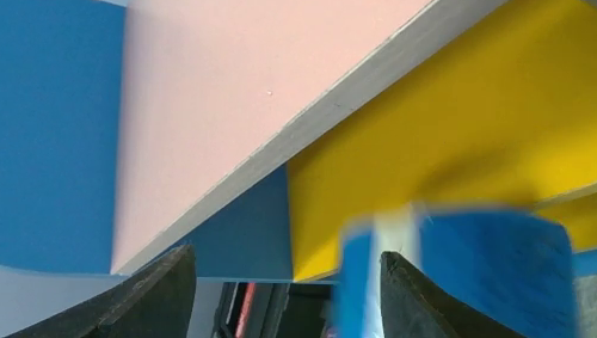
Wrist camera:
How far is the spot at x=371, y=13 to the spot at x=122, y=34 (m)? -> 0.317m
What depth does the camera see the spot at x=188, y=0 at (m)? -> 0.237m
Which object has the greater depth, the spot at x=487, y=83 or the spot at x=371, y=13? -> the spot at x=487, y=83
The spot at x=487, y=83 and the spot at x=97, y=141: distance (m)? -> 0.244m
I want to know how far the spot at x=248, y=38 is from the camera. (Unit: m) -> 0.165m
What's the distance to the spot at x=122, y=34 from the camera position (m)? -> 0.382m
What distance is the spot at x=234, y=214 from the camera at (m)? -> 0.375m
